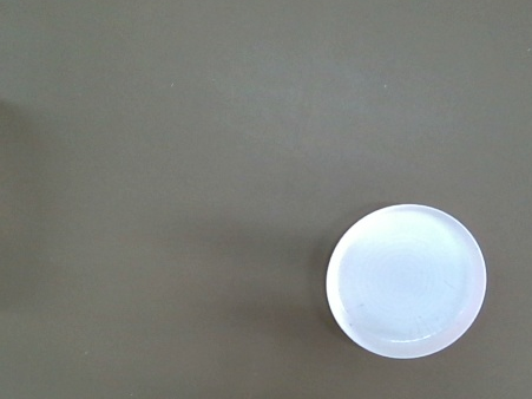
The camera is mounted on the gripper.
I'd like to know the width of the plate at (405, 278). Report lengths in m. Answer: around 0.18 metres
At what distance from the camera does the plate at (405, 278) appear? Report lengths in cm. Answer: around 54 centimetres
